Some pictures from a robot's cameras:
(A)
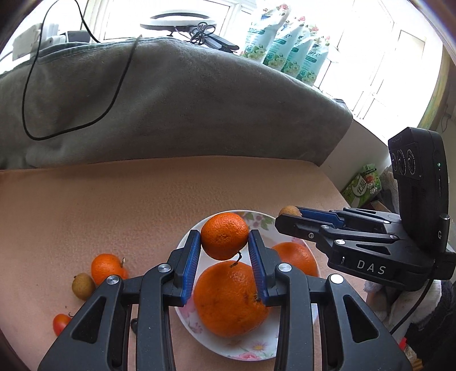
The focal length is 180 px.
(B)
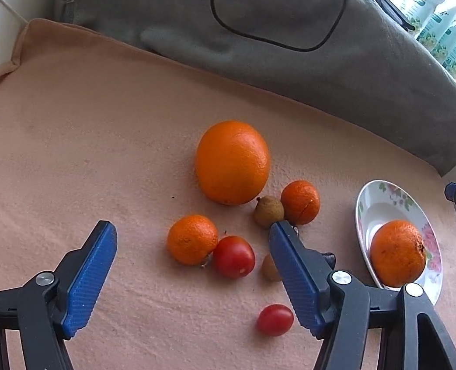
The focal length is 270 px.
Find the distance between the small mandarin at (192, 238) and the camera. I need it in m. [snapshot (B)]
The estimated depth of the small mandarin at (192, 238) from the camera is 0.175 metres.
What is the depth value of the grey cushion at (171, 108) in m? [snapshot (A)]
The camera is separated from the grey cushion at (171, 108) by 0.199 metres.
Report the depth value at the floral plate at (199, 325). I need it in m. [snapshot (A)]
The picture puts the floral plate at (199, 325) at a depth of 0.119 metres.
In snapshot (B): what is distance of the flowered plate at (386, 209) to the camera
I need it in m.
The distance from the camera to the flowered plate at (386, 209) is 0.309 metres.
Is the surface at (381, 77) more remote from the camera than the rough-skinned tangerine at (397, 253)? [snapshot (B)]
yep
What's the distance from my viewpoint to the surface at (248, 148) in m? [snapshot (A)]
The range from the camera to the surface at (248, 148) is 0.321 metres.
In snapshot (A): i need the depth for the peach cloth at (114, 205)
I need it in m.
Measured from the camera, the peach cloth at (114, 205) is 0.199 metres away.
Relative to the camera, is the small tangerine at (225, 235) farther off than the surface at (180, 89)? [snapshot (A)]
nope
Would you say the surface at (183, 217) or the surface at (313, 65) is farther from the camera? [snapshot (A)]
Between the surface at (313, 65) and the surface at (183, 217), the one that lies farther from the camera is the surface at (313, 65).
